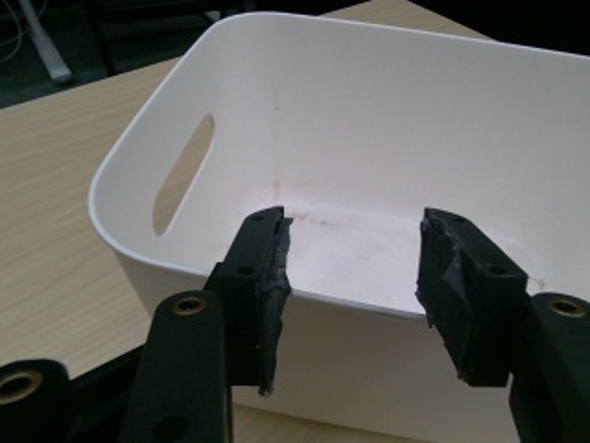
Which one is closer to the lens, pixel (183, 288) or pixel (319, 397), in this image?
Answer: pixel (183, 288)
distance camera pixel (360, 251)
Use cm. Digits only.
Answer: 30
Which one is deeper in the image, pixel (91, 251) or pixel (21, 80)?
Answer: pixel (21, 80)
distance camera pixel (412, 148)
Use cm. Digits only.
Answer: 28
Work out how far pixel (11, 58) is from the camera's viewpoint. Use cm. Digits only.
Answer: 172
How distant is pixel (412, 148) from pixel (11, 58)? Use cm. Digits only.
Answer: 201
